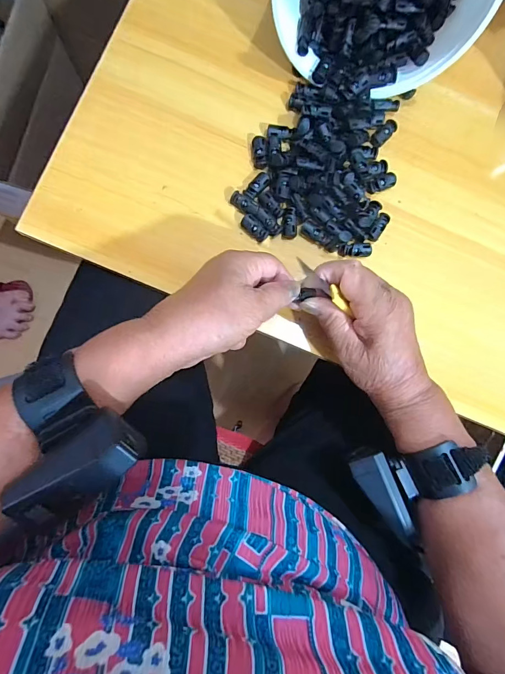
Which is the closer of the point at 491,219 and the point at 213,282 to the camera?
the point at 213,282

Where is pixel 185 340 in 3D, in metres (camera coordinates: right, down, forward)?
(-0.043, 0.002, 0.229)

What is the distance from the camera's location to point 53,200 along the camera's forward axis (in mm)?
324

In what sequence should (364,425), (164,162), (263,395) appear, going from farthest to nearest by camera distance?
(263,395)
(364,425)
(164,162)

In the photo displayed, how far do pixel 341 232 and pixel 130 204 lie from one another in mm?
198

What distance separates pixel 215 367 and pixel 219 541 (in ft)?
1.919

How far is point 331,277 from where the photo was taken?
0.928ft

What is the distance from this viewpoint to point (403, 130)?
1.157 feet

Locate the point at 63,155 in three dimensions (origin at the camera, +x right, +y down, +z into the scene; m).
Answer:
(-0.174, -0.167, 0.330)

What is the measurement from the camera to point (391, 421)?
0.942ft

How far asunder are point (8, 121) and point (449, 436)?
78.3cm

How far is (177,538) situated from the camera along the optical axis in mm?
221

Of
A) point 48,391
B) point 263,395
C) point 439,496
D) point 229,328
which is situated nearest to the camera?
point 48,391

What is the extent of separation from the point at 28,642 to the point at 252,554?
120mm

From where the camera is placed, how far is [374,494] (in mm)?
285

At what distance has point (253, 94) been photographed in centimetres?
34.9

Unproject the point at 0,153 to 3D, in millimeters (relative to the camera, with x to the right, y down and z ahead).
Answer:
(-422, -307, 599)

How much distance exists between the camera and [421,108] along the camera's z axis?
35.7cm

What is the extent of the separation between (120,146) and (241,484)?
1.042 feet

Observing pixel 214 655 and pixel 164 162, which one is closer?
pixel 214 655

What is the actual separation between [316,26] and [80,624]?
1.490 feet

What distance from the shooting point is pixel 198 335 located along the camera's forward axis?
0.757 ft

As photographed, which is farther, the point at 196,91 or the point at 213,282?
the point at 196,91
